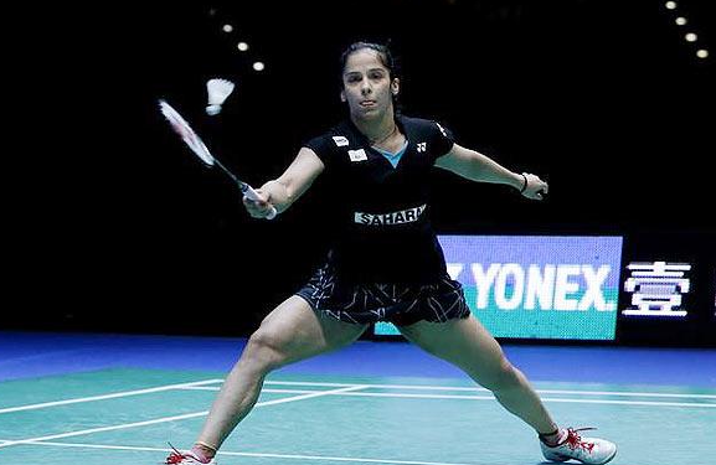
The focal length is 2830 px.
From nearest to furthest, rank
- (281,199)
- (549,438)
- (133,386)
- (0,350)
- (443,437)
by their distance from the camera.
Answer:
(281,199) < (549,438) < (443,437) < (133,386) < (0,350)

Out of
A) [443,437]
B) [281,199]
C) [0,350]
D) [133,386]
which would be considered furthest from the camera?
[0,350]

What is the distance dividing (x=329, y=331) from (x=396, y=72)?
1.03 meters

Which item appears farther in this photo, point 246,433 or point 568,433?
point 246,433

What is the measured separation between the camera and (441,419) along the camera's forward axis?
1449 centimetres

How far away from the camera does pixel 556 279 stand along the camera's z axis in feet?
80.0

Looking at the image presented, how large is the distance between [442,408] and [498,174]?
472 cm

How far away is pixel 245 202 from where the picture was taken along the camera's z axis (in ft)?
29.2

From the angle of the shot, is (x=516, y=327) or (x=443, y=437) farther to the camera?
(x=516, y=327)

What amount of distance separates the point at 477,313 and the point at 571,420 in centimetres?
1003

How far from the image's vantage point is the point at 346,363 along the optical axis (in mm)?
21578

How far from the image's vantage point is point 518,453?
12041 mm

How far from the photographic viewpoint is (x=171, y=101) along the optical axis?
89.8 ft

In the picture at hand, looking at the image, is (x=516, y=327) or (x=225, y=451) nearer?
(x=225, y=451)

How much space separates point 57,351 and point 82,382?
207 inches

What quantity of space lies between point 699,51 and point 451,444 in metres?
14.8

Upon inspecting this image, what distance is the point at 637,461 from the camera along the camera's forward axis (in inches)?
454

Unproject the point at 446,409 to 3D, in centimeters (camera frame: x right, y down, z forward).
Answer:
(48, 97, 1541)

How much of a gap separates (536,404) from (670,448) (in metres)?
1.74

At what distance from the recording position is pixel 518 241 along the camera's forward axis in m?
24.8

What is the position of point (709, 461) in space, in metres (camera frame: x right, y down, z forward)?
(1.44, 0.94, 11.61)

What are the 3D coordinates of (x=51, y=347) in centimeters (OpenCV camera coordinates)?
(-264, 99, 2443)

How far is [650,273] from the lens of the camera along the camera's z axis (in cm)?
2425
